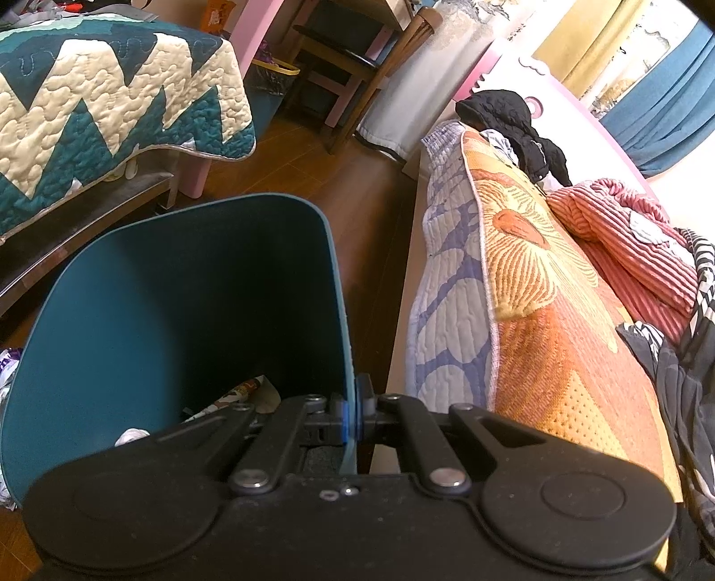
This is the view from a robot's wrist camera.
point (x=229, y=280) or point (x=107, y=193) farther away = Point (x=107, y=193).
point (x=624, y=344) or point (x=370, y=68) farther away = Point (x=370, y=68).
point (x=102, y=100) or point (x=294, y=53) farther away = Point (x=294, y=53).
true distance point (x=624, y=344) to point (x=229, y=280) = 15.0 inches.
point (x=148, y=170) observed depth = 19.5 inches.
